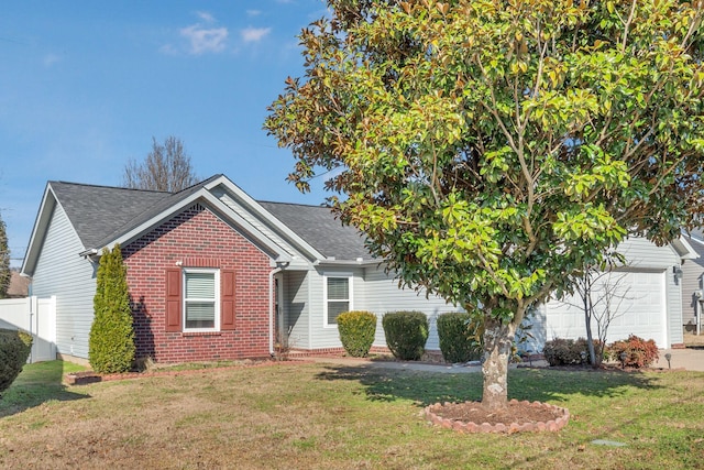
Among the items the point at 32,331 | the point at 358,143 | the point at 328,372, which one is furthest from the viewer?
the point at 32,331

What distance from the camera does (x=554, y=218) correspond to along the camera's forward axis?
789 cm

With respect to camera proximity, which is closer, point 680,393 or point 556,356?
point 680,393

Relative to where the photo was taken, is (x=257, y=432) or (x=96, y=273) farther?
(x=96, y=273)

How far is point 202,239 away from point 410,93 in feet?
32.5

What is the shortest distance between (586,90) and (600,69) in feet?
0.96

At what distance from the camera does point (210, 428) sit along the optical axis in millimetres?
8469

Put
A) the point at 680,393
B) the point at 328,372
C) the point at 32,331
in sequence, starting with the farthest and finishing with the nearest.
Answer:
the point at 32,331, the point at 328,372, the point at 680,393

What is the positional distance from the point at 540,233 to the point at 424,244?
1.57 meters

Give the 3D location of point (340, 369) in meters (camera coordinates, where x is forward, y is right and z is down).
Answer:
(15.34, -0.27, 3.16)

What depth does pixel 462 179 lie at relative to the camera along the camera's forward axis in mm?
8805

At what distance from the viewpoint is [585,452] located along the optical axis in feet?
22.5

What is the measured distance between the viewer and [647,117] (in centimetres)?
769

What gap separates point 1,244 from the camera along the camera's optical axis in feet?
99.2

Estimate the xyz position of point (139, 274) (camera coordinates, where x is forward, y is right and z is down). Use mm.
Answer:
(15688, -5118, 952)

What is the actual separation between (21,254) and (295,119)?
42000 millimetres

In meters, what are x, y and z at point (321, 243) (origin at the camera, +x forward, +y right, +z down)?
(21.47, -1.00, 0.29)

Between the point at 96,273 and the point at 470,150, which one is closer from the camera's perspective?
the point at 470,150

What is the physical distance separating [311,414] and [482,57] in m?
5.41

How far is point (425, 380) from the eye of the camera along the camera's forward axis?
42.1 ft

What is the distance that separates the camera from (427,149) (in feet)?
23.9

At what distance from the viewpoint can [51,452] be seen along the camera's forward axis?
24.0ft

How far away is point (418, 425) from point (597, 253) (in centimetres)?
311
